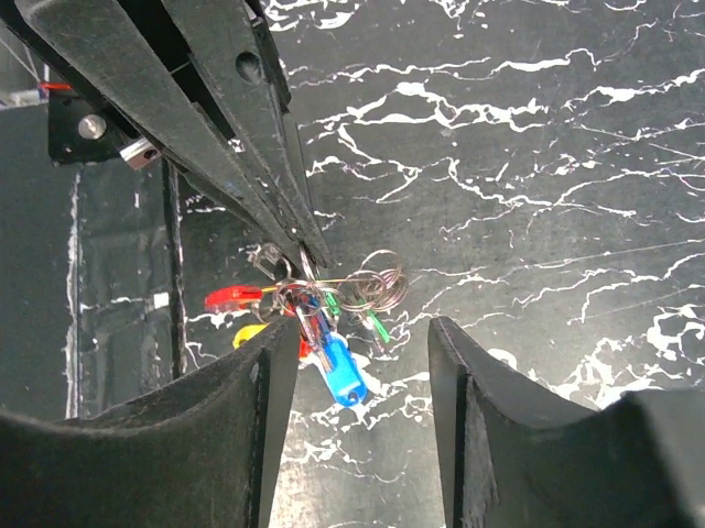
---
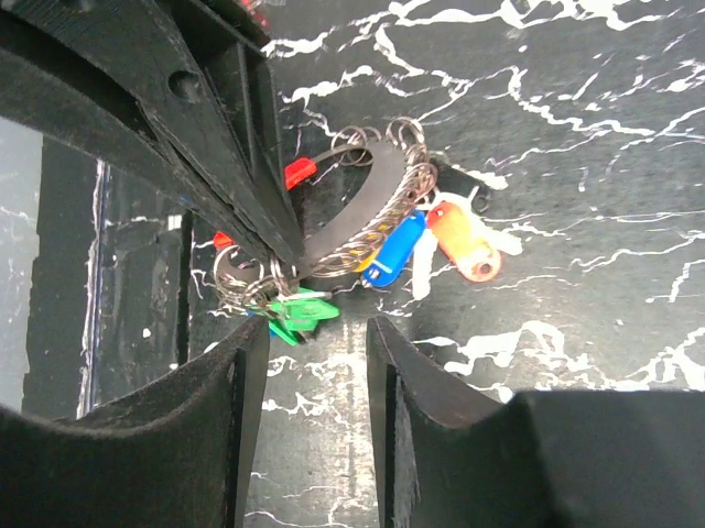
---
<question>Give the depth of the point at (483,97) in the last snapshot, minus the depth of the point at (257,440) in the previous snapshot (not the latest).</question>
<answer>6.8 inches</answer>
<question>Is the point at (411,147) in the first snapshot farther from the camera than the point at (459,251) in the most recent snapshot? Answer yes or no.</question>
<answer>yes</answer>
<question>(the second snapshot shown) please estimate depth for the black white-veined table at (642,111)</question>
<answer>about 10.0 inches</answer>
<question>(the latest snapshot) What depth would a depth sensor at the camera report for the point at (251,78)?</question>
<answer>about 7.0 inches</answer>
